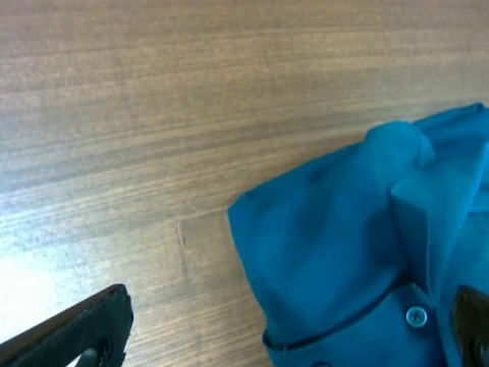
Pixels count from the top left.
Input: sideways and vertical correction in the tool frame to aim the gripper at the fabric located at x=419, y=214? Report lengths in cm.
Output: Right 7.6 centimetres, then down 3.1 centimetres
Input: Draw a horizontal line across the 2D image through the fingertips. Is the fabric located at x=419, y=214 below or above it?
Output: Above
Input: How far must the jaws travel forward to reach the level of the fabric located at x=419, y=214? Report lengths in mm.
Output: 99 millimetres
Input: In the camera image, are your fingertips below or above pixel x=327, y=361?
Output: Above
